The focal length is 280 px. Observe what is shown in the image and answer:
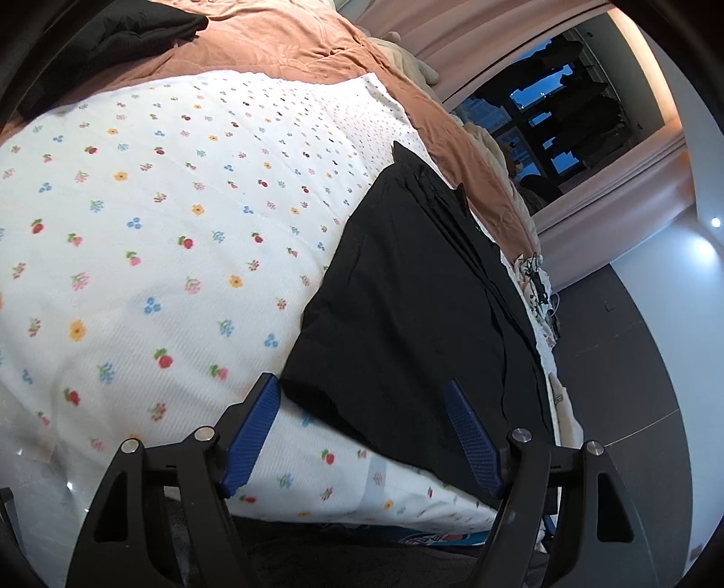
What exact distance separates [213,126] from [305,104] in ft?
0.687

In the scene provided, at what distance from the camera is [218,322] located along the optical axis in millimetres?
104

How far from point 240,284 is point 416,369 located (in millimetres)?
116

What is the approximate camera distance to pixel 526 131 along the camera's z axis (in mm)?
1705

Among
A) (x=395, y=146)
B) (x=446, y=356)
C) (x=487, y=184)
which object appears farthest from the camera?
(x=487, y=184)

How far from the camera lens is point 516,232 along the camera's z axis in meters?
0.937

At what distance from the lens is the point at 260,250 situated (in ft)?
0.458

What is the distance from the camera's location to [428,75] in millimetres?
1080

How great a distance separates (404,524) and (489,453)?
0.130 meters

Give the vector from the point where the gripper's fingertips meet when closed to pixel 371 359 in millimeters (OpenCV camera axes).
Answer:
(6, -6, 20)

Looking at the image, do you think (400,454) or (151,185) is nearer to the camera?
(151,185)

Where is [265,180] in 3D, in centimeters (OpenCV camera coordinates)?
(-6.5, -8.7, 17.1)

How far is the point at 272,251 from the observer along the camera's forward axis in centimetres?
14.6

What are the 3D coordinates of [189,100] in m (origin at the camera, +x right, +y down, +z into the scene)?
(-0.132, -0.159, 0.139)

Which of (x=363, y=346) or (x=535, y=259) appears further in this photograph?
(x=535, y=259)

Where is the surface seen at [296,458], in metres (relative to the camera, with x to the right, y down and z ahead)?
(-0.027, 0.064, 0.103)

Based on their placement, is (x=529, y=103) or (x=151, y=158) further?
(x=529, y=103)

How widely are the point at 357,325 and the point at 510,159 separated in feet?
8.052

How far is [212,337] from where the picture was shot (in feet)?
0.328

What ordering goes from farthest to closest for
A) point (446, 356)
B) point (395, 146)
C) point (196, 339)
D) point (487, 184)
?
point (487, 184) > point (395, 146) > point (446, 356) > point (196, 339)

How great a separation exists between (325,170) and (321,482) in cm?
24.7

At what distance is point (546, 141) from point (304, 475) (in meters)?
2.622

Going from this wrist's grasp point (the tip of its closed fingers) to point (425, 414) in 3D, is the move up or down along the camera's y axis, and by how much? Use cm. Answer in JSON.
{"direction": "down", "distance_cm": 3.4}

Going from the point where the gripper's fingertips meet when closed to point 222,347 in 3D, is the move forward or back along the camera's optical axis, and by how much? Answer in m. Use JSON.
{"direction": "back", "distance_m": 0.029}

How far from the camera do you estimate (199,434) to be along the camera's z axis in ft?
0.214

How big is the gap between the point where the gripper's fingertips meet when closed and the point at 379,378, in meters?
0.023

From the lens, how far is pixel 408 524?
0.472 ft
